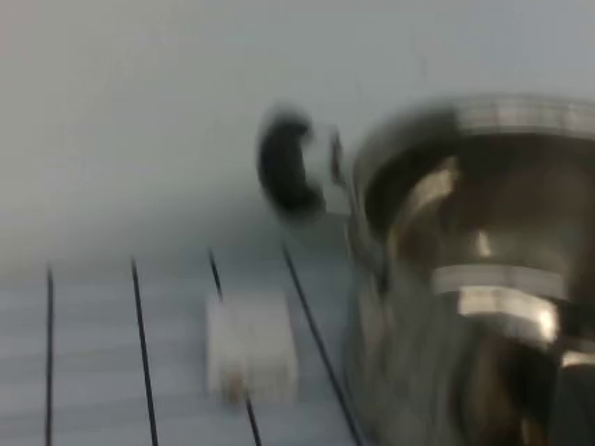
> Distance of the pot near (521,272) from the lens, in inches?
20.3 inches, roughly.
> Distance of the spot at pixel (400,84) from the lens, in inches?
21.1 inches, roughly.
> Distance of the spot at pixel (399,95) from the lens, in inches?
21.2 inches, roughly.
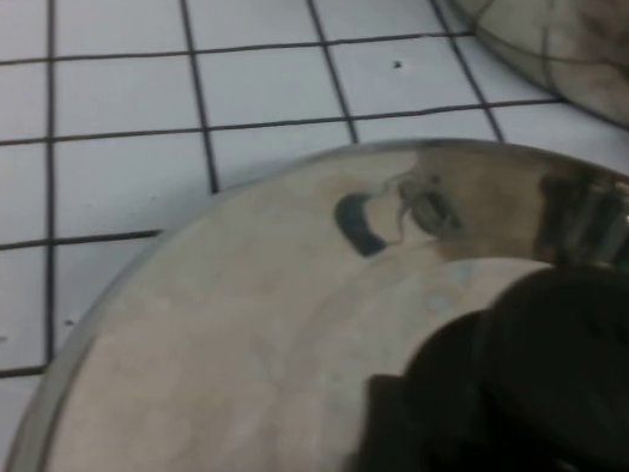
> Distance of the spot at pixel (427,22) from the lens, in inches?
11.5 inches, roughly.
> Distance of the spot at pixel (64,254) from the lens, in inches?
7.8 inches, roughly.
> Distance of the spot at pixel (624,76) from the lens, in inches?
9.7 inches, roughly.
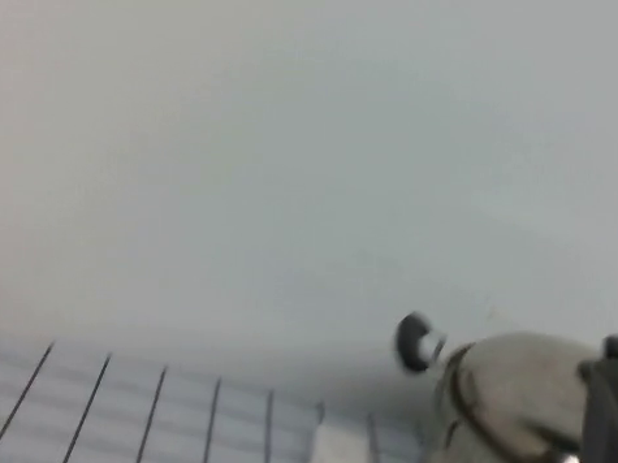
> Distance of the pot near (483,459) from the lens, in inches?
20.8 inches, roughly.
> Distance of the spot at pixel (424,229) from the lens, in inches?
27.7 inches, roughly.
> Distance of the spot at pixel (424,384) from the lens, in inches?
29.9 inches, roughly.
